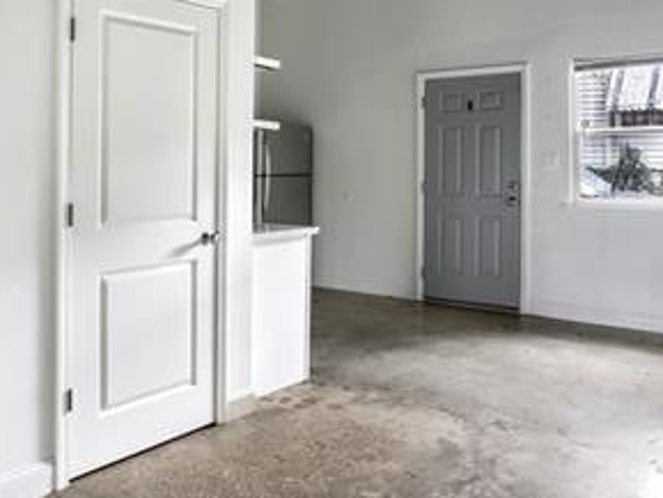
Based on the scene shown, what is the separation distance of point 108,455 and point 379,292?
438cm

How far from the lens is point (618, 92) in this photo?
232 inches

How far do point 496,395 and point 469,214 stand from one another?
2.58 m

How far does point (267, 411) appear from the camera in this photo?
13.1ft

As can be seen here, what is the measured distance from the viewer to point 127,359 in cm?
326

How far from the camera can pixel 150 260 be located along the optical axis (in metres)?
3.30

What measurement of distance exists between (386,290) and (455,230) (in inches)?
39.3

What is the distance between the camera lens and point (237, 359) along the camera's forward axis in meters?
3.86

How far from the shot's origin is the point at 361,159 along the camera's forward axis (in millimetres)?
7272

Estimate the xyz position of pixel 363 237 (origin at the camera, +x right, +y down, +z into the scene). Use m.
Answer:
(0.31, -0.14, 7.36)

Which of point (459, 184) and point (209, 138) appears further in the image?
point (459, 184)

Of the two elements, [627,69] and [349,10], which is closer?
[627,69]

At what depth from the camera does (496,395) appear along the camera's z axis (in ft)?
14.3

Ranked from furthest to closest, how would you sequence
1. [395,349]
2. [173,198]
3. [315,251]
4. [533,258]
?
[315,251] → [533,258] → [395,349] → [173,198]

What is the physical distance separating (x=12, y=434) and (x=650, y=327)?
4.85 m

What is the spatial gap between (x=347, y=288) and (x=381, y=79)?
219 cm

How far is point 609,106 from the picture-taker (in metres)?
5.94

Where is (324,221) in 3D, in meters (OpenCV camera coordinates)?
(-0.09, -0.32, 7.60)

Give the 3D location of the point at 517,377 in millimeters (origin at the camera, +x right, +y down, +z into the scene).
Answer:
(1162, 787, 4721)

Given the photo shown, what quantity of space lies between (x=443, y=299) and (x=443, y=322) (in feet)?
2.41

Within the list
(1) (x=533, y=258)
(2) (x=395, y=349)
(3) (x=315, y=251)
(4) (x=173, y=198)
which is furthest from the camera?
(3) (x=315, y=251)

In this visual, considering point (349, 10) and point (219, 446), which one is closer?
point (219, 446)

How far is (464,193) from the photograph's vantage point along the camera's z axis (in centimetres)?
666
